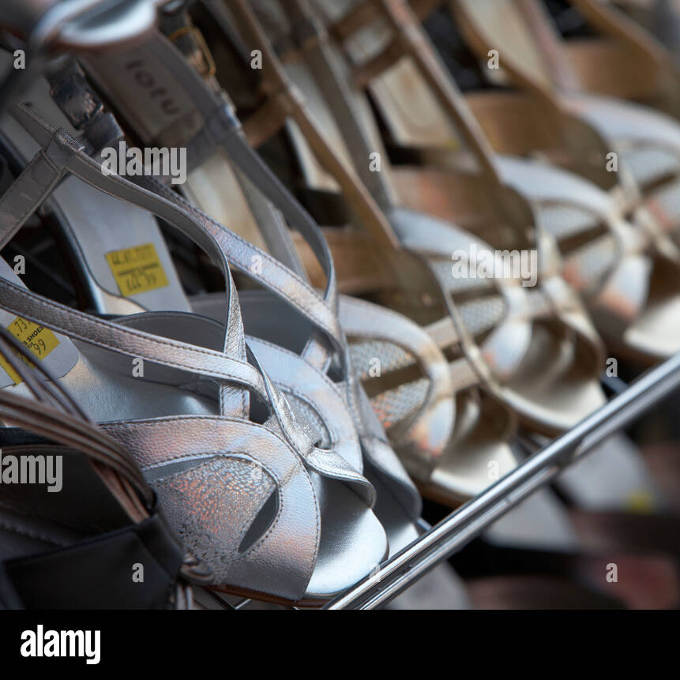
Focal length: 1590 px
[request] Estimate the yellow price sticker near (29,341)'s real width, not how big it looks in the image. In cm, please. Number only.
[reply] 2.3
